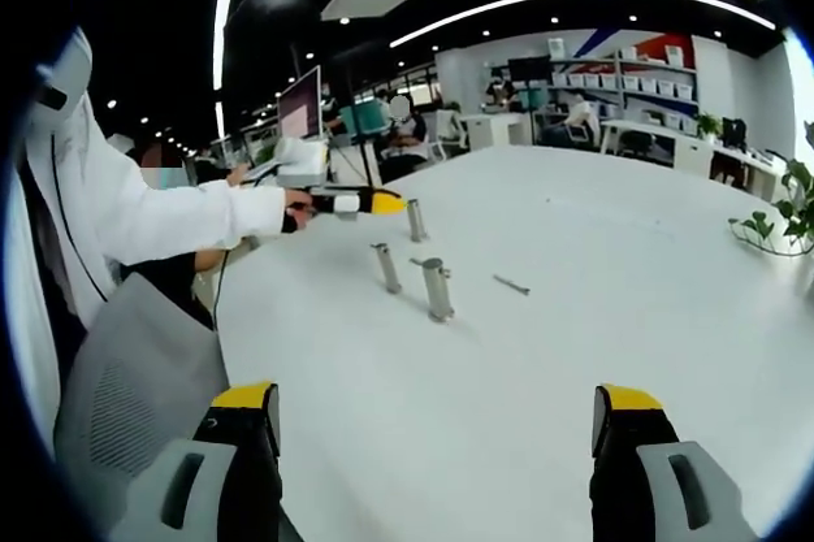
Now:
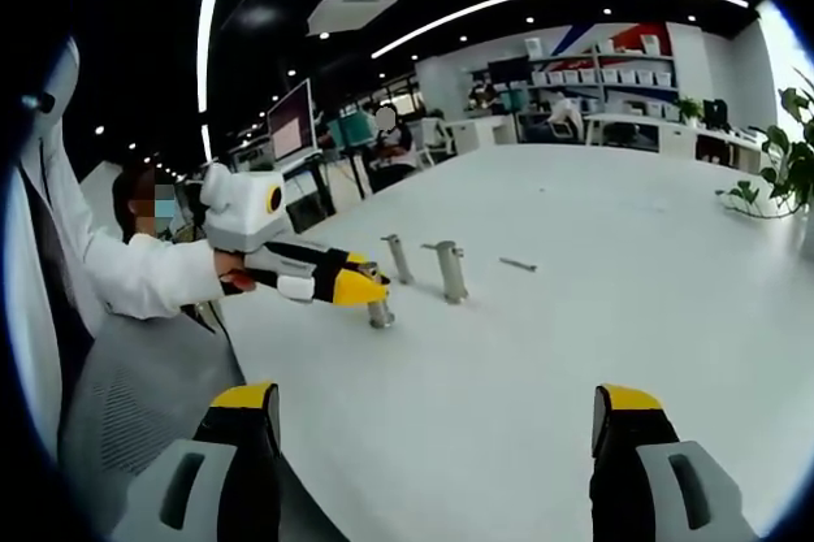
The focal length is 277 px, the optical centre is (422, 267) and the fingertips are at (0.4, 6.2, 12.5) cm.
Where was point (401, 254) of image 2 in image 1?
[389, 263]
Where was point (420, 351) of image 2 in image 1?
[407, 366]
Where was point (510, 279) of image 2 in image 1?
[500, 300]
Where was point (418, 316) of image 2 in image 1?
[404, 332]
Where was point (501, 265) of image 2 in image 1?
[493, 283]
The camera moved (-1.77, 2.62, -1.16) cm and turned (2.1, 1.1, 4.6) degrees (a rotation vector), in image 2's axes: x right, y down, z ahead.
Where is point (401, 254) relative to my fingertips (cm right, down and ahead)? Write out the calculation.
Same point in image 1: (389, 263)
Lens distortion: small
Corrected for the turn = (389, 263) rotated by (-2.1, -1.1, -4.6) degrees = (384, 276)
Parallax in y = 276 - 254 = 22 px
Pixels from centre = 276 - 267 = 9 px
Depth = (focal length × move down - pixels from centre × move ahead) / parallax = (277 × 2.62 - 9 × (-1.16)) / 22 = (725.74 - (-10.44)) / 22 = 736.18 / 22 = 33.5 cm
Right of the camera = (x - centre x) × depth / focal length = (401 - 422) × 33.5 / 277 = -2.5 cm
Down from the camera = (y - centre y) × depth / focal length = (254 - 267) × 33.5 / 277 = -1.6 cm
Offset = (right, down, depth) - fingertips = (-2.5, -1.6, 33.5) - (0.4, 6.2, 12.5) = (-2.9, -7.8, 21.0) cm
If I closed now, would that point be between the fingertips? no
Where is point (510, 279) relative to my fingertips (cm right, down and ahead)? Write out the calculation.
Same point in image 1: (500, 300)
Lens distortion: small
Corrected for the turn = (500, 300) rotated by (-2.1, -1.1, -4.6) degrees = (497, 304)
Parallax in y = 304 - 279 = 25 px
Pixels from centre = 304 - 267 = 37 px
Depth = (focal length × move down - pixels from centre × move ahead) / parallax = (277 × 2.62 - 37 × (-1.16)) / 25 = (725.74 - (-42.92)) / 25 = 768.66 / 25 = 30.7 cm
Right of the camera ≈ 10.1 cm
Down from the camera ≈ 1.4 cm
Offset = (right, down, depth) - fingertips = (10.1, 1.4, 30.7) - (0.4, 6.2, 12.5) = (9.7, -4.8, 18.2) cm
If I closed now, would that point be between the fingertips? no
